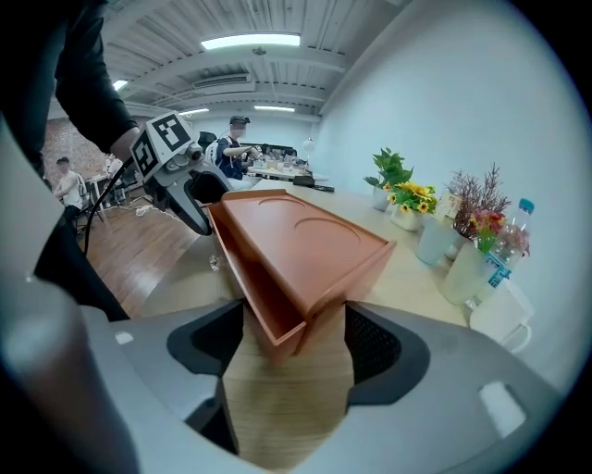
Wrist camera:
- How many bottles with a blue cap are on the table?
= There is one bottle with a blue cap.
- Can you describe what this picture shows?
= A gripper's jaws point at an orange-brown plastic box with an open drawer on a light wooden table, with potted plants and a bottle along the wall and people in the background.
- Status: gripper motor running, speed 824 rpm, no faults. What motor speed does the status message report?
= The reported motor speed is 824 rpm.
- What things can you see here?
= I can see an orange-brown box, flowers and plants in pots, a clear bottle, a white mug, a table, grippers, ceiling lights and some people.
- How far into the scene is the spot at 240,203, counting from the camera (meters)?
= 0.224
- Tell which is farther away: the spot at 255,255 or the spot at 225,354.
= spot at 255,255
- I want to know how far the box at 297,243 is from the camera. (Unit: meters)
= 0.139
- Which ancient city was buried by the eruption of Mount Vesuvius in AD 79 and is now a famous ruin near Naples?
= That city was Pompeii.
